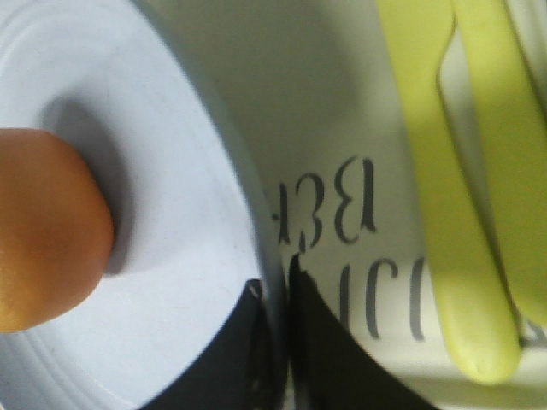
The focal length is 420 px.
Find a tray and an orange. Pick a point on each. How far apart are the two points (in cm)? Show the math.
Tray: pixel (343, 103), depth ≈ 15.4 cm
Orange: pixel (42, 231), depth ≈ 13.9 cm
Difference across the image ≈ 11.1 cm
Depth difference = 15.4 - 13.9 = 1.5 cm
Total distance = √(difference across the image² + depth difference²) = √(11.1² + 1.5²) = 11.2 cm
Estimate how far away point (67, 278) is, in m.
0.14
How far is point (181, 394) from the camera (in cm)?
6.5
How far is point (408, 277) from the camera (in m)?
0.15
